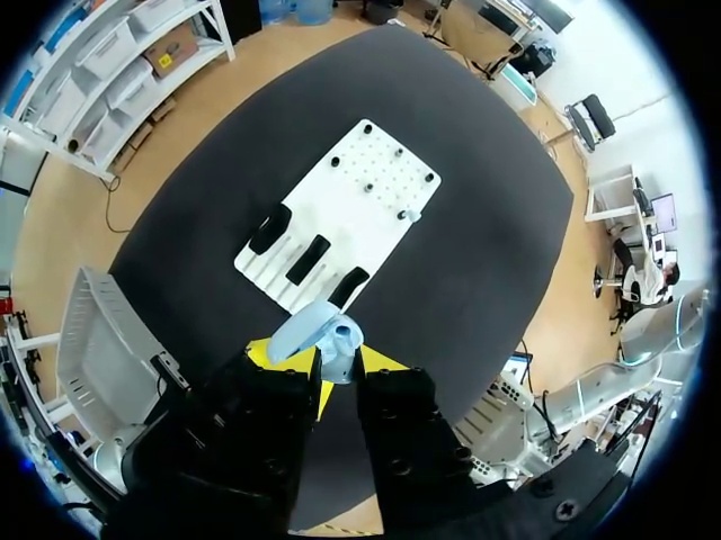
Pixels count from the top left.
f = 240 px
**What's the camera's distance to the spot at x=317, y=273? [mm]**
309 millimetres

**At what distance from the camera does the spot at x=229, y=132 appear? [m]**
0.305 metres

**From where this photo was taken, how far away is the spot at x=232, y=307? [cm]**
29.9 centimetres

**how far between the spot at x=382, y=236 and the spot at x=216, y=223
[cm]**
23.5 centimetres

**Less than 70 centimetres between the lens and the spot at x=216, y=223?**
yes

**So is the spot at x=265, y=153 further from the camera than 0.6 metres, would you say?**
no

